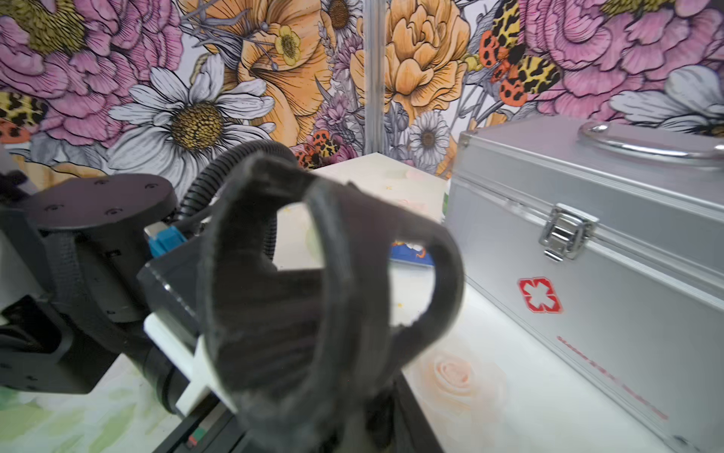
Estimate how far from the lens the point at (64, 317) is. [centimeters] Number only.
14.3

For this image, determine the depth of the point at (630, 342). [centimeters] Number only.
18.8

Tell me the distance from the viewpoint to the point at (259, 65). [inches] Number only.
21.0

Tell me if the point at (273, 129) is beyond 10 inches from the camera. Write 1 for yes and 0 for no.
1

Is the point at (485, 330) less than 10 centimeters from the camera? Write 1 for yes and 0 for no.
0

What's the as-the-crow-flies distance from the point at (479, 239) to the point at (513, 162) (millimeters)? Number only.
86

